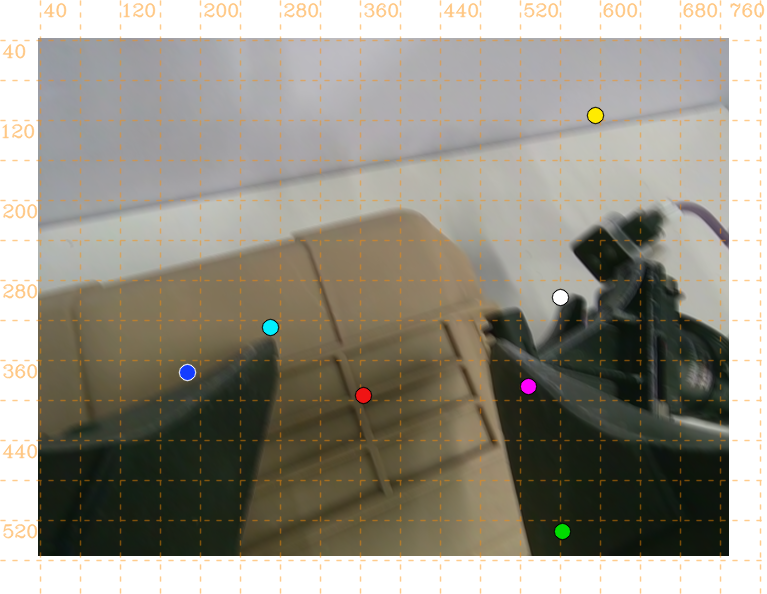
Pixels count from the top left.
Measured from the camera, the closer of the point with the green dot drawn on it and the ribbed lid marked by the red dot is the point with the green dot drawn on it.
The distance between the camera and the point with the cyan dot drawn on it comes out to 6 inches.
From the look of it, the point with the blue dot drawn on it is 6 inches from the camera.
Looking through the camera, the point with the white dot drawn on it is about 18 inches away.
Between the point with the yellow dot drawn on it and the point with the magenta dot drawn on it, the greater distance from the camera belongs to the point with the yellow dot drawn on it.
